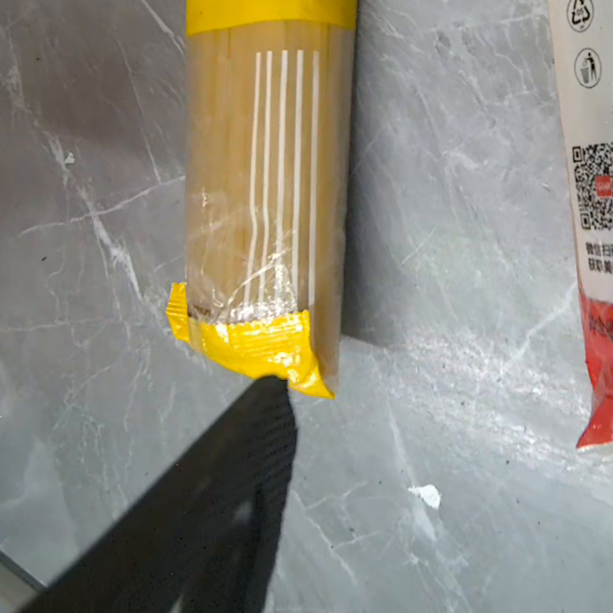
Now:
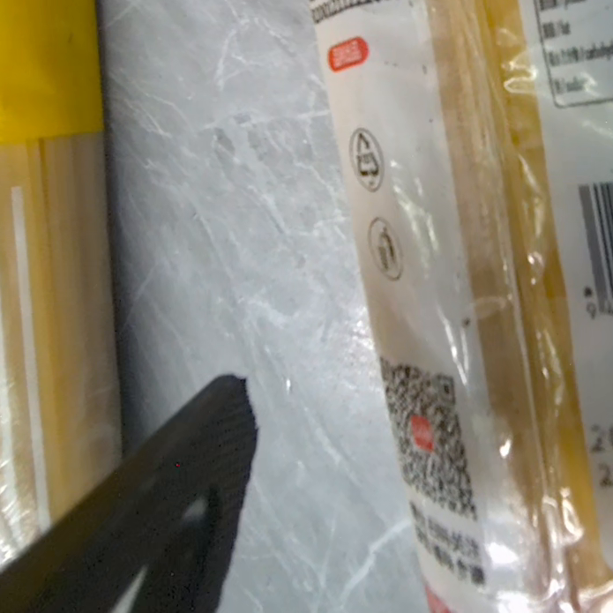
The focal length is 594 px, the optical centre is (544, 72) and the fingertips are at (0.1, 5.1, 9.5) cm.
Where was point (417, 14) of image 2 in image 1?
out of view
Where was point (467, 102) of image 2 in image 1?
out of view
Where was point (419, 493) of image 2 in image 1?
[596, 230]
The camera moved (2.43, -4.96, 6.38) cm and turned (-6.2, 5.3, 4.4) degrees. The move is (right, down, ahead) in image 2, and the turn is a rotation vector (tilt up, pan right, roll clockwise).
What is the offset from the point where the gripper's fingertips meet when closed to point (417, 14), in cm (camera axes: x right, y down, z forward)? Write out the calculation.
In image 1: out of view, so can't triangulate
Estimated depth ≈ 10.2 cm
Right of the camera = (x − centre x) × depth / focal length = (417 − 544) × 10.2 / 594 = -2.2 cm
Down from the camera = (y − centre y) × depth / focal length = (14 − 72) × 10.2 / 594 = -1.0 cm
From the fingertips = (right, down, depth) − fingertips = (-2.2, -1.0, 10.2) − (0.1, 5.1, 9.5) = (-2.3, -6.1, 0.7) cm
Between the fingers? no
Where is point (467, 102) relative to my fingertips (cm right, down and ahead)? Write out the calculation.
In image 1: out of view, so can't triangulate
Estimated depth ≈ 10.0 cm
Right of the camera = (x − centre x) × depth / focal length = (467 − 544) × 10.0 / 594 = -1.3 cm
Down from the camera = (y − centre y) × depth / focal length = (102 − 72) × 10.0 / 594 = 0.5 cm
From the fingertips = (right, down, depth) − fingertips = (-1.3, 0.5, 10.0) − (0.1, 5.1, 9.5) = (-1.4, -4.6, 0.5) cm
Between the fingers? no
